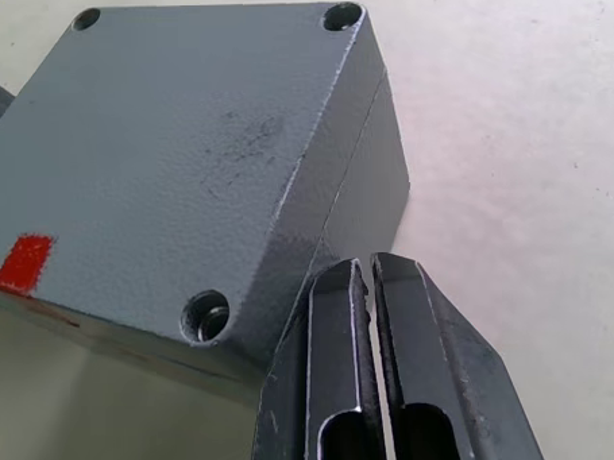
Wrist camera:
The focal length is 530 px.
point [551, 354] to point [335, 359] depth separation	5 cm.
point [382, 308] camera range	8 cm.
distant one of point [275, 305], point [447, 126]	Point [447, 126].
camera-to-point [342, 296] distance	9 cm.
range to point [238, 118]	10 cm.
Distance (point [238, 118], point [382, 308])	4 cm.
